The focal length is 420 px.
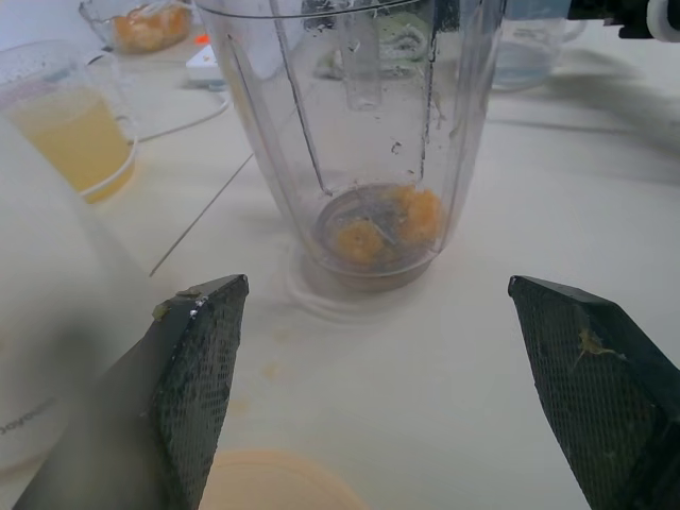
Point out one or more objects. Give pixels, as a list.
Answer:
- blender jar [360, 126]

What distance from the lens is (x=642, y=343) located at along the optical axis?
2.59 inches

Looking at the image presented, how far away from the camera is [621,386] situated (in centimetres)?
6.3

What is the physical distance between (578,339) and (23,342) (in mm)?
203

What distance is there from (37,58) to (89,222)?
0.23 metres

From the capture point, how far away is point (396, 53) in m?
0.14

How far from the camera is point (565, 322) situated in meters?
0.08

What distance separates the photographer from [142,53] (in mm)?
604

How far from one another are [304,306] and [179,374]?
0.19 m

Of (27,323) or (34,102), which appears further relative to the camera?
(34,102)

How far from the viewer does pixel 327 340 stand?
0.774 ft

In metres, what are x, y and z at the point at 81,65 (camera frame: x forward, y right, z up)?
(0.335, -0.204, 0.153)

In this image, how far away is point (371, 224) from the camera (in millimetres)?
202

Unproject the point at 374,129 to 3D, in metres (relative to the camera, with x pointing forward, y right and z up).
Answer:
(0.158, 0.014, 0.048)

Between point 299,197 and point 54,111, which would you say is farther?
point 54,111

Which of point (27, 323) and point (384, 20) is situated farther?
point (27, 323)

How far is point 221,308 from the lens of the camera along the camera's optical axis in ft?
0.28

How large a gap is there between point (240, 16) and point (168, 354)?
0.392 feet
